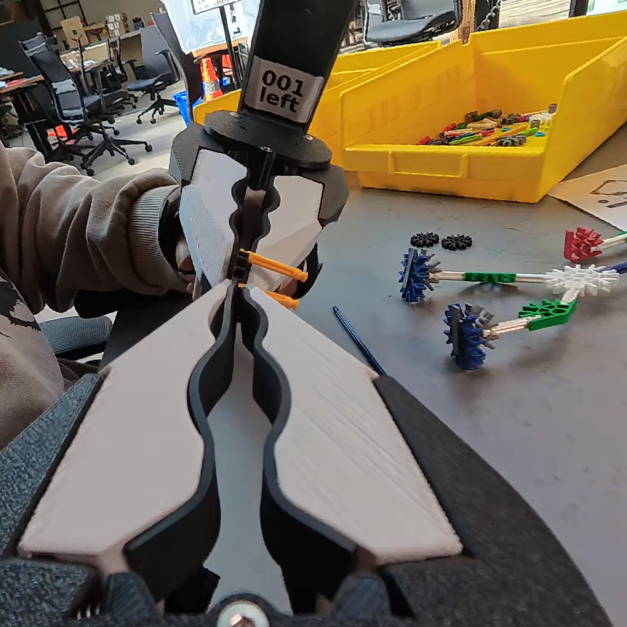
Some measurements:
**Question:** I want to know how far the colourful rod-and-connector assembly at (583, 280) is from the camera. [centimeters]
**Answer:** 31.3 centimeters

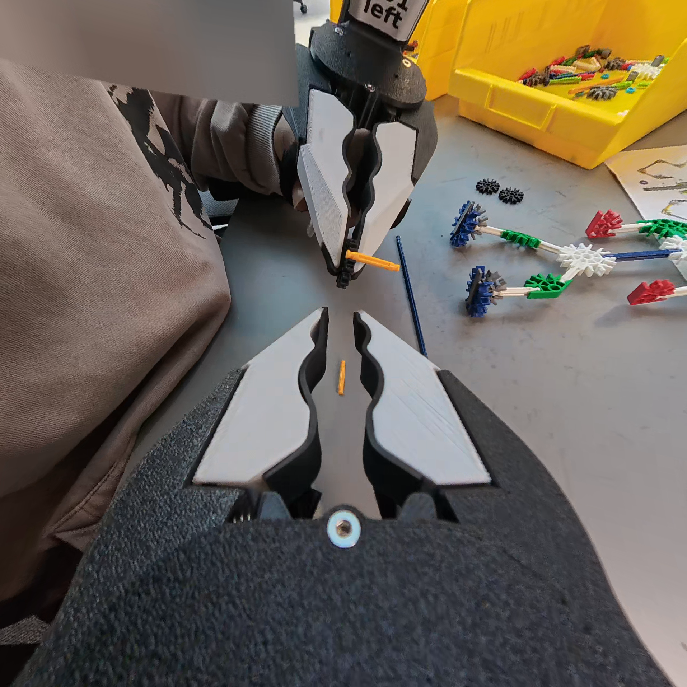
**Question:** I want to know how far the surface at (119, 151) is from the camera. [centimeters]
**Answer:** 19.2 centimeters

